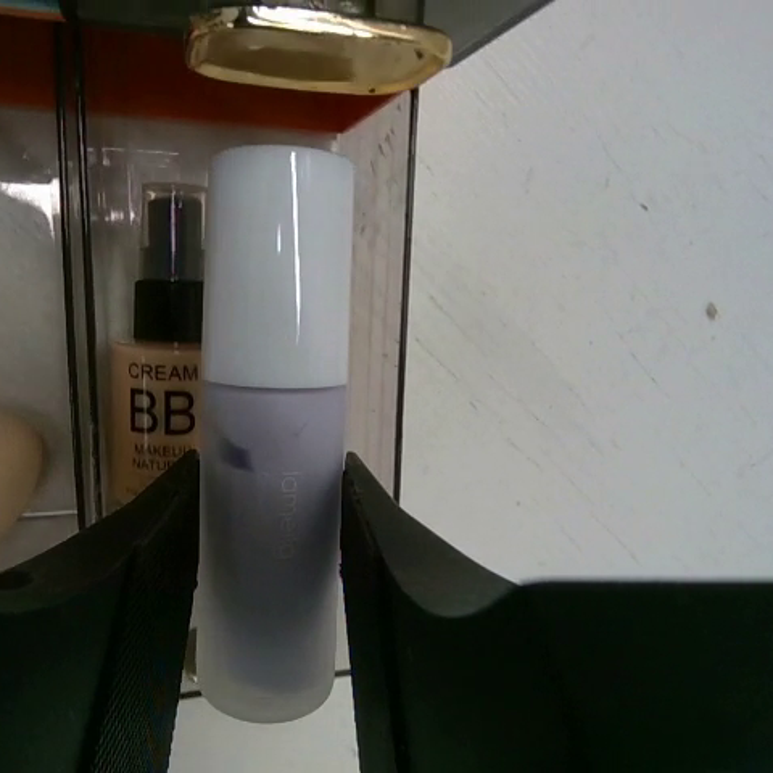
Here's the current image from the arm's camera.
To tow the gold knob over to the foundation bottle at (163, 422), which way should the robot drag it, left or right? left
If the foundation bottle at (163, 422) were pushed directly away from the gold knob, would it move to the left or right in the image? left
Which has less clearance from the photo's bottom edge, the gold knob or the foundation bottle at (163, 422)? the foundation bottle
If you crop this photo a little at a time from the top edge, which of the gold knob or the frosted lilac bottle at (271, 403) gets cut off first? the gold knob
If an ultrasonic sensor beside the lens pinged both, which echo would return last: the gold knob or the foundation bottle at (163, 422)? the foundation bottle
